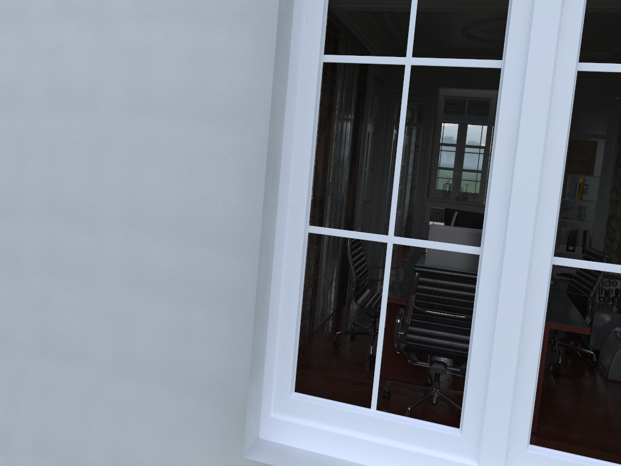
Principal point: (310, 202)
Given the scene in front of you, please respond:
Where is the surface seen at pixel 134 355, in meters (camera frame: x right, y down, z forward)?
(-0.68, 0.60, 2.09)

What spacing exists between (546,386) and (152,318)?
11.2 ft

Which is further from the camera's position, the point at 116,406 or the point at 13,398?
the point at 13,398

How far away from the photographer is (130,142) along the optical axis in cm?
204

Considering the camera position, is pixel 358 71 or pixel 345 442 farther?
pixel 358 71

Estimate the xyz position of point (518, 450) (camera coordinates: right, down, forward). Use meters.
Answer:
(0.61, 0.73, 1.58)

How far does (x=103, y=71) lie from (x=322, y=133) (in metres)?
2.61

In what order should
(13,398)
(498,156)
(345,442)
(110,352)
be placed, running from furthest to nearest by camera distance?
(13,398)
(110,352)
(345,442)
(498,156)

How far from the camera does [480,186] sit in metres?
7.23

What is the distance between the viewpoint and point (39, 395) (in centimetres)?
225

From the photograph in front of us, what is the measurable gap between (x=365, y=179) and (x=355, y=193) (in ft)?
2.44

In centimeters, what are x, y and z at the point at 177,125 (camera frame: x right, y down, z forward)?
(-49, -29, 198)

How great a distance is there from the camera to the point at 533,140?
150 centimetres

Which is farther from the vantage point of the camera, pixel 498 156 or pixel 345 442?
pixel 345 442

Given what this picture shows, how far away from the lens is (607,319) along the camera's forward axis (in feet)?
16.1

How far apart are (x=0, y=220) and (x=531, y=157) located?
2072 mm

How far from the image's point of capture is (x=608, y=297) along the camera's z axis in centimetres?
518

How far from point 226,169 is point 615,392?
3875 millimetres

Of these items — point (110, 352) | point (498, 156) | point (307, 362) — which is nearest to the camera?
point (498, 156)

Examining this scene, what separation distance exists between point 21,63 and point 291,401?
5.56ft

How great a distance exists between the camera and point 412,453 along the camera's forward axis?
5.43 ft

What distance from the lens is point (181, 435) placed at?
80.9 inches

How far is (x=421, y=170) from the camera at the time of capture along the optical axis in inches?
280
